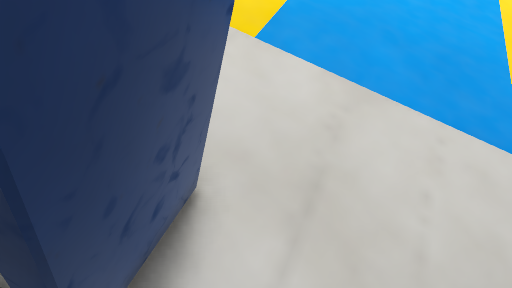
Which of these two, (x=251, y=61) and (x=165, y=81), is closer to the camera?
(x=165, y=81)

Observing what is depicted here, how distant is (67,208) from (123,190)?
0.048 meters

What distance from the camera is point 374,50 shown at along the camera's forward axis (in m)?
0.647

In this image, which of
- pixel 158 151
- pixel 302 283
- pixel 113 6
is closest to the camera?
pixel 113 6

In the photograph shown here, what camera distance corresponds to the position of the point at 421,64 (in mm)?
653

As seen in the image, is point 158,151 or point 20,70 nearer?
point 20,70

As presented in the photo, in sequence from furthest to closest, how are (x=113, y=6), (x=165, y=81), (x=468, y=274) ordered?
(x=468, y=274)
(x=165, y=81)
(x=113, y=6)

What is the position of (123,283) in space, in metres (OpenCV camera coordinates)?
(-0.101, 0.106, 0.288)

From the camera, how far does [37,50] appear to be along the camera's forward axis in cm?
10.1

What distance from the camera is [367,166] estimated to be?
46.0 cm

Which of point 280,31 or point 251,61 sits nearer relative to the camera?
point 251,61

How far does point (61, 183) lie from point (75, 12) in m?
0.066

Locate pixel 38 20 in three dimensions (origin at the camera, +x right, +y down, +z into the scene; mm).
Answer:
(-56, -32, 97)

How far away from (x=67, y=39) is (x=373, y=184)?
39.3cm

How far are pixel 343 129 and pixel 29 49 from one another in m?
0.433

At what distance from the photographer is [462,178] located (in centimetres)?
48.6

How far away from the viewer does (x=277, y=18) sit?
25.24 inches

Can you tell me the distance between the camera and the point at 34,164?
12.2 cm

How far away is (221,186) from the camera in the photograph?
39.1 cm

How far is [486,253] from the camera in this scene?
1.362 feet

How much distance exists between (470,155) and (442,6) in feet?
1.553

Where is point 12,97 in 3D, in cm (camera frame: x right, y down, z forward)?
(-6.4, -1.2, 10.0)

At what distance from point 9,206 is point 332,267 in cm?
29.8
